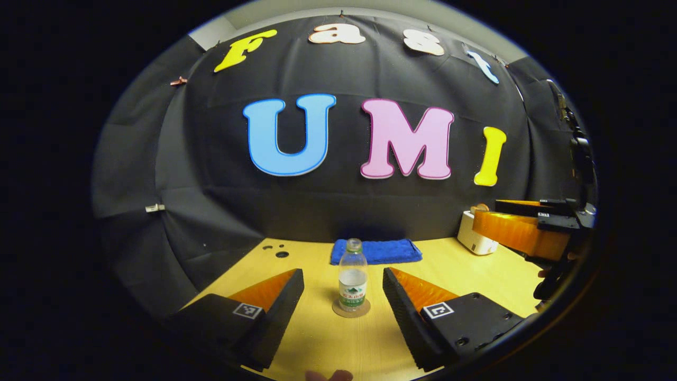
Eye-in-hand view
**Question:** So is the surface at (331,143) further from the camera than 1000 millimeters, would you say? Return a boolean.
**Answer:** False

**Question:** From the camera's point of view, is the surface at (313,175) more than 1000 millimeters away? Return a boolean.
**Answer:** False

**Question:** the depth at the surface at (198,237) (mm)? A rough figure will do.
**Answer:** Around 568 millimeters

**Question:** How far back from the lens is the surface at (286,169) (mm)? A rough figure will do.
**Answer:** Around 534 millimeters

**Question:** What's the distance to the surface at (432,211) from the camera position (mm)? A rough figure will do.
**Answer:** Around 591 millimeters

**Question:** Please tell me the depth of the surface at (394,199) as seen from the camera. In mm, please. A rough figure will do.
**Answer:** Around 572 millimeters

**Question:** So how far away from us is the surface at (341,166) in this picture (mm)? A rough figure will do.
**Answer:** Around 533 millimeters

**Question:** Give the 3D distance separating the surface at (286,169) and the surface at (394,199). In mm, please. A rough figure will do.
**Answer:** Around 390 millimeters

